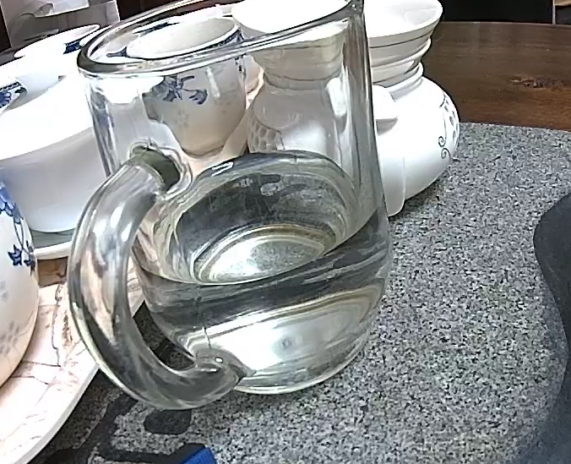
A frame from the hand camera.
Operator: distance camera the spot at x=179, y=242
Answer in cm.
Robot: Estimated at 15 cm.
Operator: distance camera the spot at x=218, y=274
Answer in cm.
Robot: Estimated at 15 cm.
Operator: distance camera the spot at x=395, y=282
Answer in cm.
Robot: Estimated at 21 cm.
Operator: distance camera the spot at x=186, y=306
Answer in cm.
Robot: Estimated at 16 cm.
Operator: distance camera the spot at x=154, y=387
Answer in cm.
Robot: Estimated at 13 cm.
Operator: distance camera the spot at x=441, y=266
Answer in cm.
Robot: Estimated at 21 cm.
